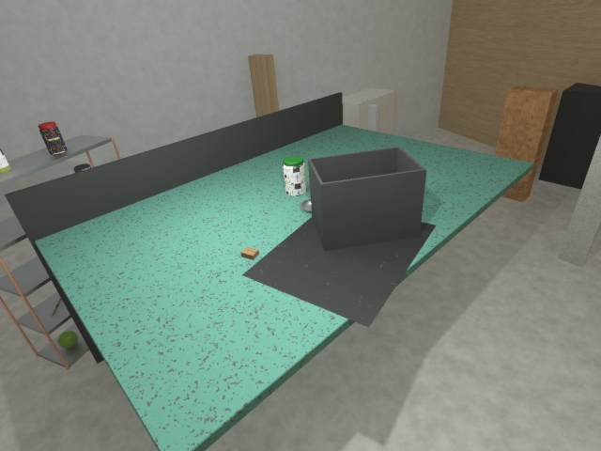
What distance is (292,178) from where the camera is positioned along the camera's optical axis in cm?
138.9

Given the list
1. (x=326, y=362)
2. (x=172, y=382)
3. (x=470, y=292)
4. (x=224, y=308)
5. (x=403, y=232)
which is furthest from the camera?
(x=470, y=292)

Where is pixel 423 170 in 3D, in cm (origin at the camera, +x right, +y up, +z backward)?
(34.2, 15.2, -102.0)

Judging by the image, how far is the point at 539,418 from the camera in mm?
1269

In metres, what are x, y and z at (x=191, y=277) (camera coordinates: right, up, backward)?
(-0.311, -0.148, -1.047)

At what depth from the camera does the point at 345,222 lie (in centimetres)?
106.5

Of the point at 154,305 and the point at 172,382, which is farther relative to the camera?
the point at 154,305

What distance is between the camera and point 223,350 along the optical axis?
813mm

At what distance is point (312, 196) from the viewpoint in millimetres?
1192

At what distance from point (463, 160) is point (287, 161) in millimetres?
792

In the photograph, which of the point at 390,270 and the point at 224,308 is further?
the point at 390,270

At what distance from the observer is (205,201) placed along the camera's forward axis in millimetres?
1459

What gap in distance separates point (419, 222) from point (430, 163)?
59.5 centimetres

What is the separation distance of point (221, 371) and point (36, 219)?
964 millimetres

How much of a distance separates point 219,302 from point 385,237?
1.709 feet

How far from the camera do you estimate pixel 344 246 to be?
43.64 inches

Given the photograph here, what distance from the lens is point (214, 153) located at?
5.498 ft

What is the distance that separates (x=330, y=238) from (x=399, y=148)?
0.373m

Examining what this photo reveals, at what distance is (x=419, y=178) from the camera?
1.031 meters

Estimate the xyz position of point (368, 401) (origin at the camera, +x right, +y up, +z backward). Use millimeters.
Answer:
(253, -655, -1371)

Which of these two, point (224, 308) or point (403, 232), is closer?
point (224, 308)

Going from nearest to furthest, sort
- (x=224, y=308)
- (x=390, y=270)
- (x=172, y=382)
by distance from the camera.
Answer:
(x=172, y=382)
(x=224, y=308)
(x=390, y=270)

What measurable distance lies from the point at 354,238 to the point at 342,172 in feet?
0.765
